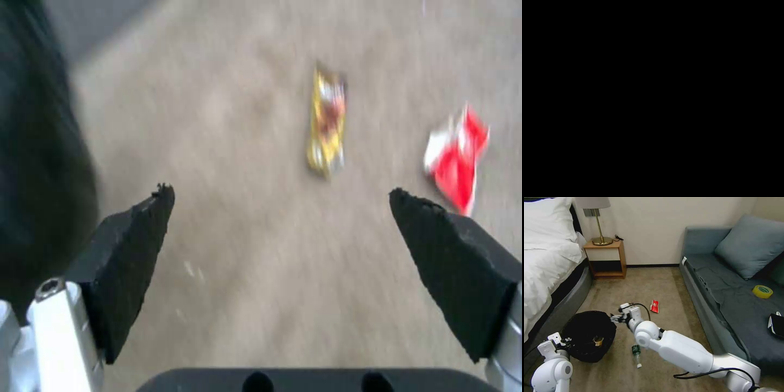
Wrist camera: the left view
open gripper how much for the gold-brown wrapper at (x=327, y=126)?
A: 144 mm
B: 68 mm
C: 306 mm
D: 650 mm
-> B
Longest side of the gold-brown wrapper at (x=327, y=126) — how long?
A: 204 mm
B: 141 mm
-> A
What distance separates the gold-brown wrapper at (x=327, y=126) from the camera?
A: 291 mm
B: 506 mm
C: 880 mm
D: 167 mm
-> B
